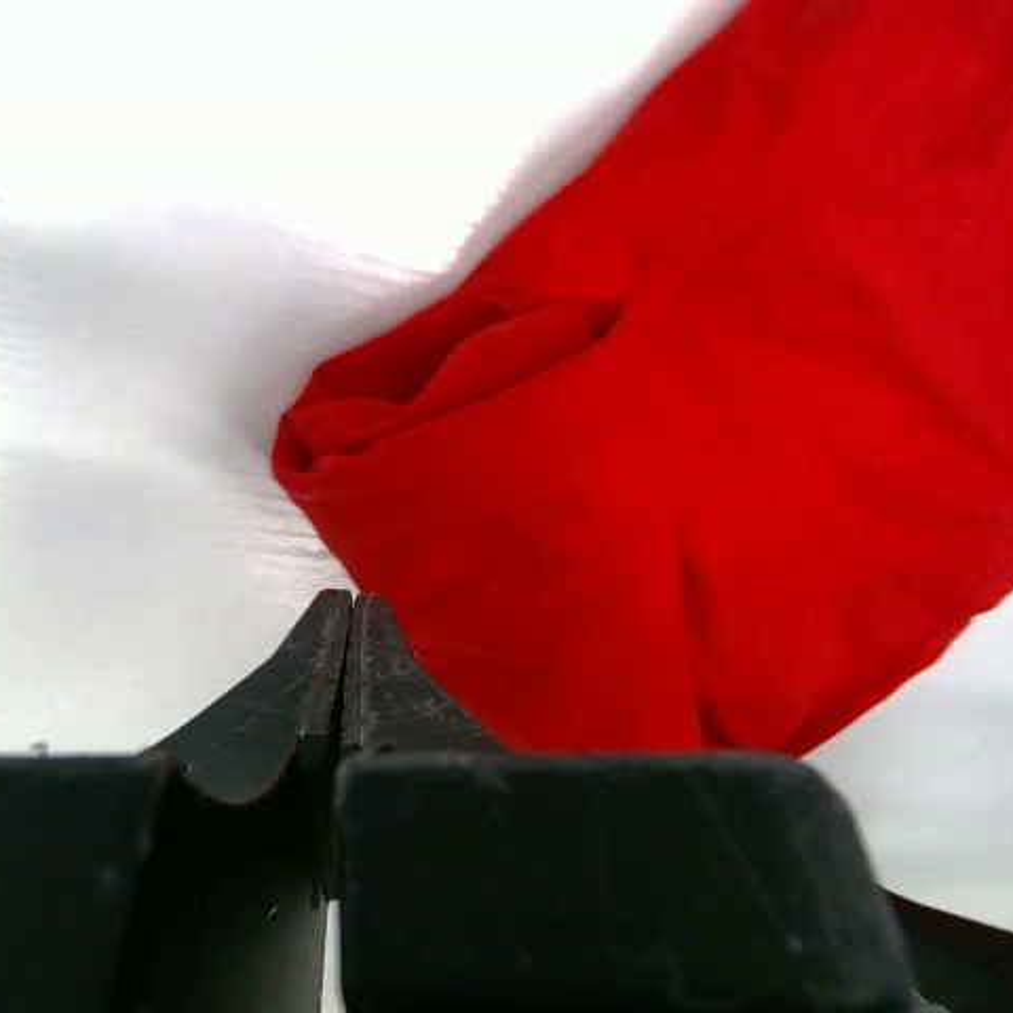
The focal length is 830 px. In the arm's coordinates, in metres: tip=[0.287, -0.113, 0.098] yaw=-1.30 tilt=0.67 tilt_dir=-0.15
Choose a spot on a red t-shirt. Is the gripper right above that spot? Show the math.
Red t-shirt: at (718, 423)
Where the gripper would land: (270, 495)
Gap right in the image ≈ 0.132 m
Gap up in the image ≈ 0.014 m
Image right, in the arm's axes = (cos(yaw), sin(yaw)) = (cos(-1.30), sin(-1.30)) = (0.267, -0.964)
Image up, in the arm's axes = (-sin(yaw), cos(yaw)) = (0.964, 0.267)
Move = gap right * image right + gap up * image up = 0.132 * (0.267, -0.964) + 0.014 * (0.964, 0.267) = (0.049, -0.124) m
Target = tip + move = (0.287, -0.113) + (0.049, -0.124) = (0.336, -0.237) m
Length of the move = sqrt(0.049^2 + (-0.124)^2) = 0.133 m
Lined up (within 0.02 m)? 0.133 >= 0.02, so no
